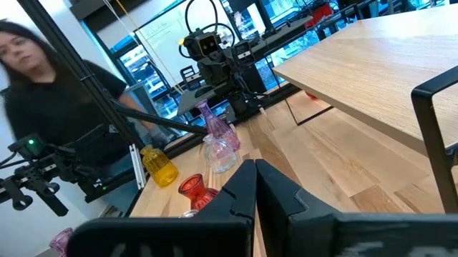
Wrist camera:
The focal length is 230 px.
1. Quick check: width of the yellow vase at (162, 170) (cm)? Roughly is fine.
6 centimeters
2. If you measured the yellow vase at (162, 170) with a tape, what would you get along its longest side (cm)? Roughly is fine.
11 centimeters
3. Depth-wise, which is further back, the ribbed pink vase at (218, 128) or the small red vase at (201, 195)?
the ribbed pink vase
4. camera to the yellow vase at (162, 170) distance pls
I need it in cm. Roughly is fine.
61 centimeters
